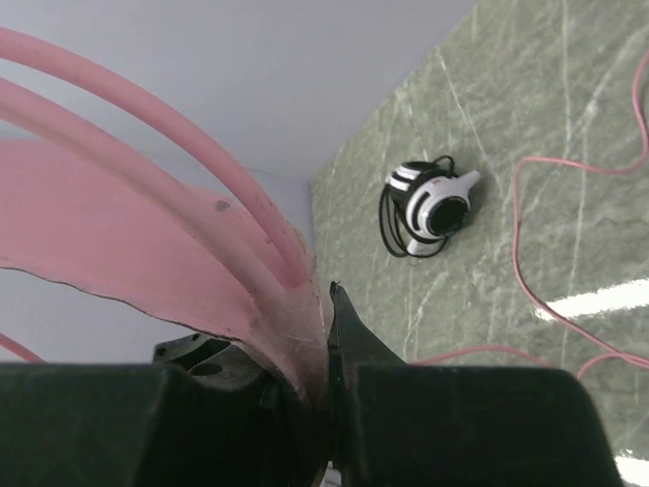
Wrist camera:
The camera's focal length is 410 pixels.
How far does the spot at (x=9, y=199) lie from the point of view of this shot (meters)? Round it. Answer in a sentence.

Measured from the camera, the spot at (x=9, y=199) is 0.08 m away.

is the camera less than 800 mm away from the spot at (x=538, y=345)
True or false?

true

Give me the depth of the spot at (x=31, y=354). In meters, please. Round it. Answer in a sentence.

Looking through the camera, the spot at (x=31, y=354) is about 0.77 m away.

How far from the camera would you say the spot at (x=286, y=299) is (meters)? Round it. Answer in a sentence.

In this image, the depth of the spot at (x=286, y=299) is roughly 0.09 m.

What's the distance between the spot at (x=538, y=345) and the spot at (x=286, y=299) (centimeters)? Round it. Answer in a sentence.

Measured in 3D, the distance from the spot at (x=538, y=345) to the spot at (x=286, y=299) is 49 cm.

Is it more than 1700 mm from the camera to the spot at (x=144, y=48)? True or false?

false

